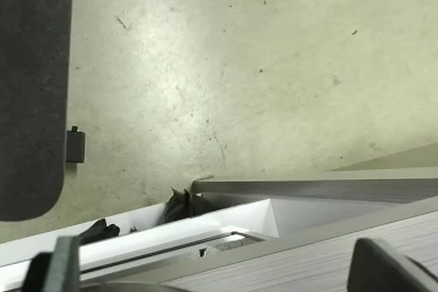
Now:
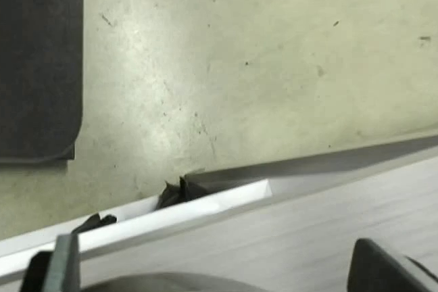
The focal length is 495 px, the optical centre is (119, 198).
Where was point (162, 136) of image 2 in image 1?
[172, 141]
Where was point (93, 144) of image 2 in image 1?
[103, 148]
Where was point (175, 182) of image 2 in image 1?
[182, 189]
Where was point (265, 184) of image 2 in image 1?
[267, 204]
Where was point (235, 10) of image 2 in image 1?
[252, 17]
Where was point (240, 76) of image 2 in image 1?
[254, 83]
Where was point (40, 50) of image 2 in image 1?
[28, 116]
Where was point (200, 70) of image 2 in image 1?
[214, 76]
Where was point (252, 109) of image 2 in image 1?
[265, 117]
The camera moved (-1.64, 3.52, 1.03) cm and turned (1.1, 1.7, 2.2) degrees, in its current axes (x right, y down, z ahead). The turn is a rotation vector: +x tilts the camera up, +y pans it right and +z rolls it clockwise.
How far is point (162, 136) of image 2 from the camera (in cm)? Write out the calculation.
Same point in image 1: (172, 141)
Lens distortion: small
With the camera's turn undone = (172, 141) rotated by (-1.1, -1.7, -2.2) degrees = (155, 149)
Disparity in y = 149 - 136 = 13 px
Pixels from centre = 149 - 198 = -49 px
Depth = (focal length * move down - pixels from centre * move ahead) / disparity = (495 * 3.52 - (-49) * 1.03) / 13 = (1742.4 - (-50.47)) / 13 = 1792.87 / 13 = 137.9 cm
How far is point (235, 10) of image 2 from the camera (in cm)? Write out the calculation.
Same point in image 1: (252, 17)
Lens distortion: small
With the camera's turn undone = (252, 17) rotated by (-1.1, -1.7, -2.2) degrees = (229, 24)
Disparity in y = 24 - 10 = 14 px
Pixels from centre = 24 - 198 = -174 px
Depth = (focal length * move down - pixels from centre * move ahead) / disparity = (495 * 3.52 - (-174) * 1.03) / 14 = (1742.4 - (-179.22)) / 14 = 1921.62 / 14 = 137.3 cm
